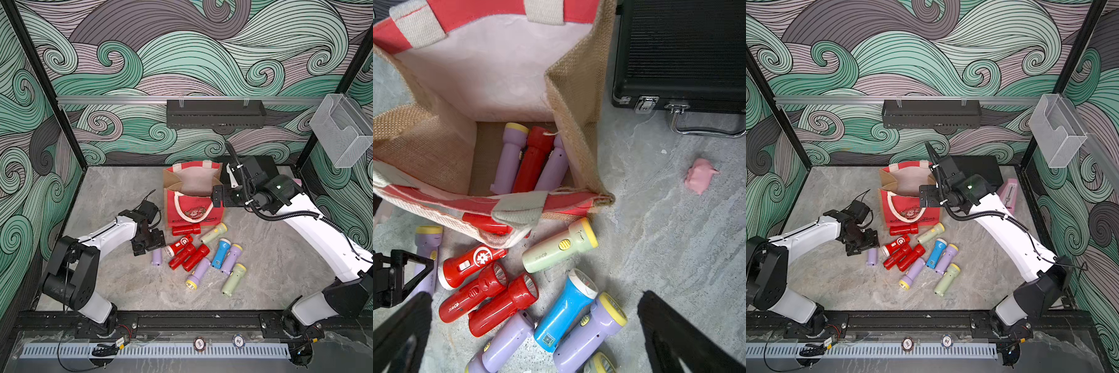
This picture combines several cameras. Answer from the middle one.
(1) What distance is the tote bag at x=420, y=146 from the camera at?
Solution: 8.9 inches
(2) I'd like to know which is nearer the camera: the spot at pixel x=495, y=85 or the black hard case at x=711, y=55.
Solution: the spot at pixel x=495, y=85
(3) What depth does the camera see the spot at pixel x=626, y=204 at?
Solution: 14.6 inches
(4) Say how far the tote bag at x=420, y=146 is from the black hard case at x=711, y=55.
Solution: 16.6 inches
